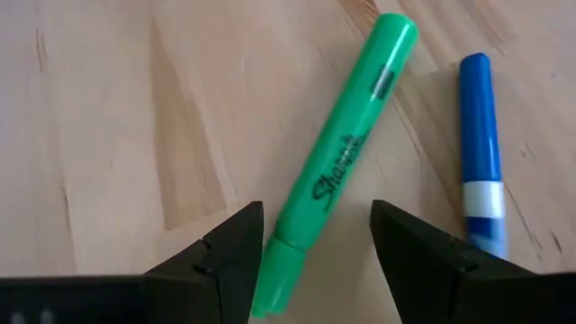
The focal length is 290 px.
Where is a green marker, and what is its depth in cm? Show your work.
Location: (337, 194)
Opposite edges: (308, 155), (348, 175)
Size in pixels = √((348 − 308)² + (175 − 155)²) = 45 px
Actual size ≈ 1.6 cm
Depth = focal length × actual size / size in pixels = 290 × 1.6 / 45 = 10.3 cm
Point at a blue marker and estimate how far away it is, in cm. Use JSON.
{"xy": [481, 157], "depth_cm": 9.8}
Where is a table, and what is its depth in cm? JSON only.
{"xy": [109, 117], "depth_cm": 15.0}
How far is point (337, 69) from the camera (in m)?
0.125
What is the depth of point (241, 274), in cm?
7.6
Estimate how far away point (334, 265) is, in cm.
11.0
